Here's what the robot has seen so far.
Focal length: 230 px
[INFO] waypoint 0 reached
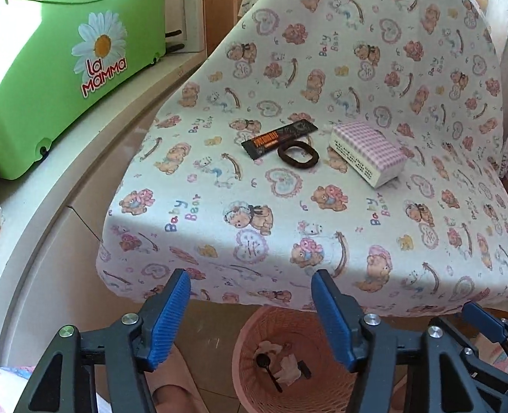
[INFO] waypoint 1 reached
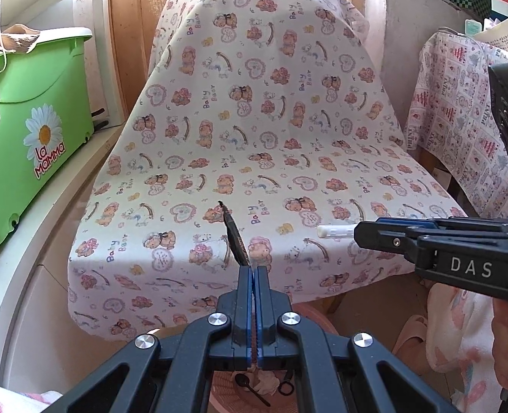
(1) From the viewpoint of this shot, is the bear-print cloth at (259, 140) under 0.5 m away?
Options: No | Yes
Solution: Yes
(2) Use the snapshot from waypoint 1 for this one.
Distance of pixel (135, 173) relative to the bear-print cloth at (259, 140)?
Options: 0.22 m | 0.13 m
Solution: 0.22 m
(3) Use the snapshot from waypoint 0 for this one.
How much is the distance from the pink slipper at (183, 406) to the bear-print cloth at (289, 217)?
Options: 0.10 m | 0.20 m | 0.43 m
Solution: 0.43 m
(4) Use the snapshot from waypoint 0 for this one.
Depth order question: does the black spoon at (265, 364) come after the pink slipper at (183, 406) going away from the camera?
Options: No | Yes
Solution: Yes
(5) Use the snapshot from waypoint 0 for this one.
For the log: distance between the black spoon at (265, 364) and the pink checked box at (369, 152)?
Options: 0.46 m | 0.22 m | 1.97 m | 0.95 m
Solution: 0.46 m
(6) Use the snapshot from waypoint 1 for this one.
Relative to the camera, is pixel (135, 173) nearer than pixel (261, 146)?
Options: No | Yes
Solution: Yes
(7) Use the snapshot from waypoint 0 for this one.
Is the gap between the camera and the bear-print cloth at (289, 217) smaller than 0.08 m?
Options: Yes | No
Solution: No
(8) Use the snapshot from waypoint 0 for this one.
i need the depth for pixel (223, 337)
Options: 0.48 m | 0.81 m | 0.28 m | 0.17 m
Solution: 0.48 m
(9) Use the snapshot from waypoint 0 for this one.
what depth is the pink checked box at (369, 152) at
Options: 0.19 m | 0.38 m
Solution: 0.19 m
